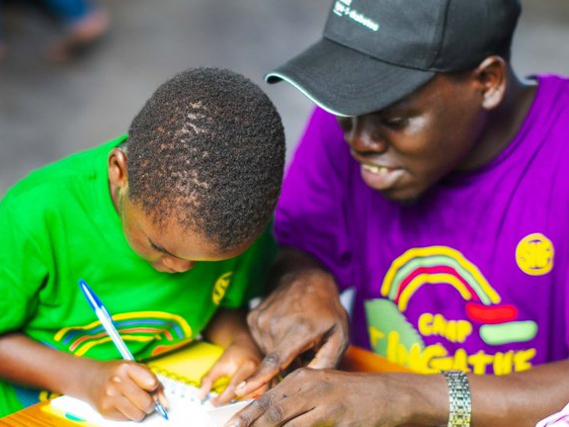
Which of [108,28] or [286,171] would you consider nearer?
[286,171]

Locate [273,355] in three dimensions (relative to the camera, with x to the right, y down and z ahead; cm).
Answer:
(-2, 19, 158)

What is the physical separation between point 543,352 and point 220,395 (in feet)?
1.78

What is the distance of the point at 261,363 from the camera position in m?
1.59

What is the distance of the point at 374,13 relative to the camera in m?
1.61

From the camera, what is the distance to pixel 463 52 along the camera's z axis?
159 centimetres

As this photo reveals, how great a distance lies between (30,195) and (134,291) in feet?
0.65

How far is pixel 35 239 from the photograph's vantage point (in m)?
1.55

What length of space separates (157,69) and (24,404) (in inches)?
165

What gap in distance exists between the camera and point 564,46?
6.46 m

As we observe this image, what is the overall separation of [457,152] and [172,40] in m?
4.71

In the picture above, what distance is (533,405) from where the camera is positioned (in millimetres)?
1484

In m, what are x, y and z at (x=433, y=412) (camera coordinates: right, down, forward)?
(0.18, 0.25, 1.45)

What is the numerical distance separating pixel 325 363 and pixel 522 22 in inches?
213

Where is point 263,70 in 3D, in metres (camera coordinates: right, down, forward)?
(-0.11, -0.70, 5.77)

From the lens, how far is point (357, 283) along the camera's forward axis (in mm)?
1943

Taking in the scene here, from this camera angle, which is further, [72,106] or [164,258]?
[72,106]

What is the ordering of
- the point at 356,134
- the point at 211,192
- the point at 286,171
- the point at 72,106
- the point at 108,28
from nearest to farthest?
1. the point at 211,192
2. the point at 356,134
3. the point at 286,171
4. the point at 72,106
5. the point at 108,28

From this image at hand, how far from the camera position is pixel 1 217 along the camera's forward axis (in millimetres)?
1564

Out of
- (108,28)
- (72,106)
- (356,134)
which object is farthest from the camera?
(108,28)

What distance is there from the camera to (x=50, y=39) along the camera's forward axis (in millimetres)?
6318

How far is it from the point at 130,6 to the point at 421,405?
570cm

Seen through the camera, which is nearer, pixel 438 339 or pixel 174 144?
pixel 174 144
